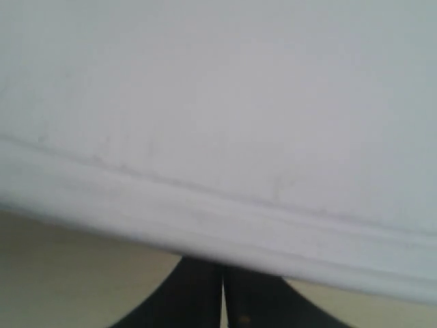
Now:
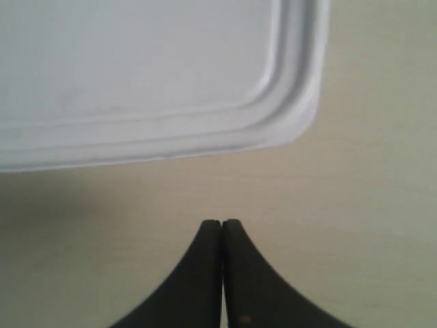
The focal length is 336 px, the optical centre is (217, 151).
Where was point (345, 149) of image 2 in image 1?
out of view
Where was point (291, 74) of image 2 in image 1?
out of view
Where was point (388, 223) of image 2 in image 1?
out of view
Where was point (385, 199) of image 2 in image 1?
out of view
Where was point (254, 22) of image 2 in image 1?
out of view
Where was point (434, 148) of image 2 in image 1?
out of view
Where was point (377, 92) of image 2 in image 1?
out of view
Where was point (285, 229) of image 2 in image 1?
out of view
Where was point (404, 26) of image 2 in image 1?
out of view
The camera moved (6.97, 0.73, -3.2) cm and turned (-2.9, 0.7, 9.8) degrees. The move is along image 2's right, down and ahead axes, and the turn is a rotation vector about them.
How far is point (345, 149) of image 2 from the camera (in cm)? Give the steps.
Match in image 1: out of view, so can't triangulate
Estimated depth: about 16.4 cm
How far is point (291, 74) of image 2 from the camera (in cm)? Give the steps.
Match in image 1: out of view, so can't triangulate
Estimated depth: about 16.6 cm
